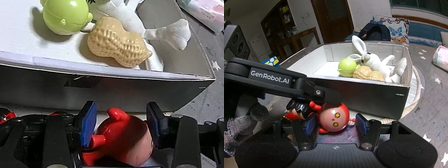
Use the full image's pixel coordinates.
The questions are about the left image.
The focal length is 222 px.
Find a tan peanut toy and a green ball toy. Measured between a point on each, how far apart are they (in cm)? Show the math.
Tan peanut toy: pixel (118, 46), depth ≈ 23.1 cm
Green ball toy: pixel (65, 12), depth ≈ 21.1 cm
Gap across the image ≈ 6.1 cm
Depth gap = 23.1 - 21.1 = 2.0 cm
Straight-line distance = √(gap across the image² + depth gap²) = √(6.1² + 2.0²) = 6.4 cm
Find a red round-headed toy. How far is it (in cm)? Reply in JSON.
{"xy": [121, 135], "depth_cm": 14.7}
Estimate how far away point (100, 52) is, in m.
0.233
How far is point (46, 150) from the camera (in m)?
0.070
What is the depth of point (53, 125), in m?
0.089
